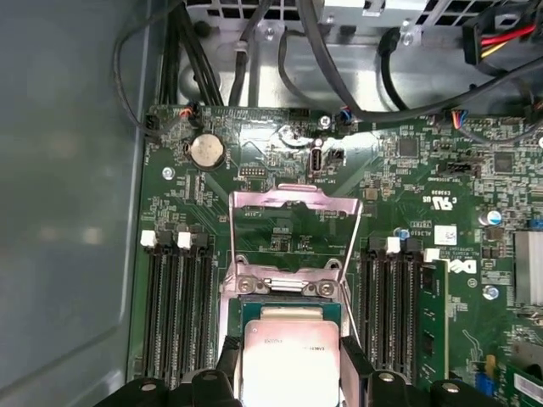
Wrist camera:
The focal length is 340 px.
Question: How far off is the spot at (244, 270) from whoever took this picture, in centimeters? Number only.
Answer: 18.9

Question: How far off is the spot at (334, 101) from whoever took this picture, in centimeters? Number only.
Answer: 22.2

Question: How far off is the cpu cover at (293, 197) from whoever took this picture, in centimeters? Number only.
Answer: 15.1

